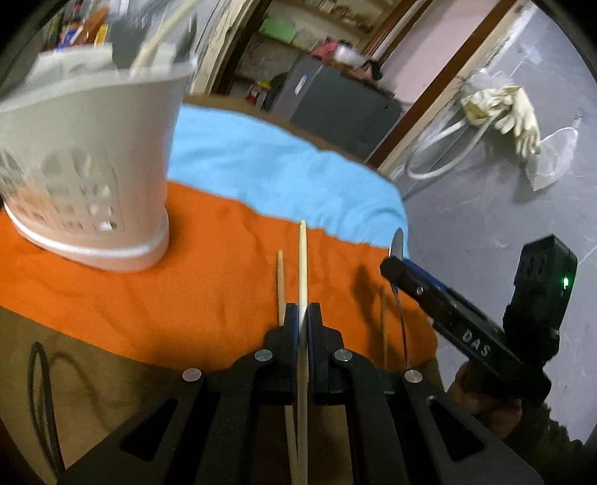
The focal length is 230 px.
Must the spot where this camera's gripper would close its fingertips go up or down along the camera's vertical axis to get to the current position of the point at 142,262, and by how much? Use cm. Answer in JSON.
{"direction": "up", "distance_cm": 2.8}

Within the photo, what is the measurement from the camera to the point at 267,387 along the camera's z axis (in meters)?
0.068

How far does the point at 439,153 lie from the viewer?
2.222 feet

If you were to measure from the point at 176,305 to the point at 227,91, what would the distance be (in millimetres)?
1917

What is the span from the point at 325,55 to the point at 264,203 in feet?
4.780

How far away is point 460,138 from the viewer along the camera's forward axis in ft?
1.937

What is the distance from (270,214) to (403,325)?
0.605 feet

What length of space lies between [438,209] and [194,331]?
2.641ft

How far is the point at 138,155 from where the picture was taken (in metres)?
0.071

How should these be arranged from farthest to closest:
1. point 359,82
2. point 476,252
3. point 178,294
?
point 359,82 > point 476,252 > point 178,294

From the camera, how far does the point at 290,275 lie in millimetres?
193

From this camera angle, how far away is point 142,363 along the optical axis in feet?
0.326

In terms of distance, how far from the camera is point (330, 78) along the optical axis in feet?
2.475

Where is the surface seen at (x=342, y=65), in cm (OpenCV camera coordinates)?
(22.0, -95.3, 87.1)

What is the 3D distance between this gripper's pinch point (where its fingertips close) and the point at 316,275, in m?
0.079

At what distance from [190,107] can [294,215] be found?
0.205 meters

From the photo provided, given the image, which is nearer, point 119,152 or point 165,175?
point 119,152

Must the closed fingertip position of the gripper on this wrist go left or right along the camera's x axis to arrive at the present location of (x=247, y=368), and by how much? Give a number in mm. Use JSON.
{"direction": "left", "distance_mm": 18}

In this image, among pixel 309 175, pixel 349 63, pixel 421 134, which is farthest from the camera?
pixel 349 63

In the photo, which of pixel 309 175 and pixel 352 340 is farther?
pixel 309 175

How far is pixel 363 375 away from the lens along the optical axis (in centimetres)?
6.8

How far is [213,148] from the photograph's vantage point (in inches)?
8.61

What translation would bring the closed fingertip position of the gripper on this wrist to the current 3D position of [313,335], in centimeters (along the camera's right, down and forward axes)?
(0.6, 0.2, -3.5)

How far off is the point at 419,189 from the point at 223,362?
34.74 inches

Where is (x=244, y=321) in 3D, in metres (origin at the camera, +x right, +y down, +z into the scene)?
(-0.038, 0.047, 0.150)

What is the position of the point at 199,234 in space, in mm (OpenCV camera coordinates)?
(-80, -14, 170)

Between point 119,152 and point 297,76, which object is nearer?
point 119,152
